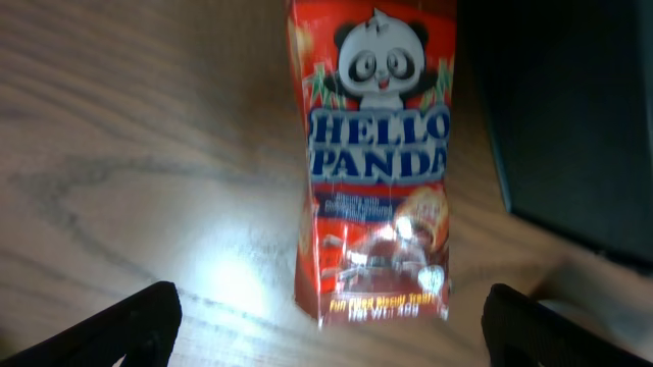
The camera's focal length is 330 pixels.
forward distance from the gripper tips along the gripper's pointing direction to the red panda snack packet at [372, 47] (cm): 4.7
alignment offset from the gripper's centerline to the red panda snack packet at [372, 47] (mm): right 15; up 64
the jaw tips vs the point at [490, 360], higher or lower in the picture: higher
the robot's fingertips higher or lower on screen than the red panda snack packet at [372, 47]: lower
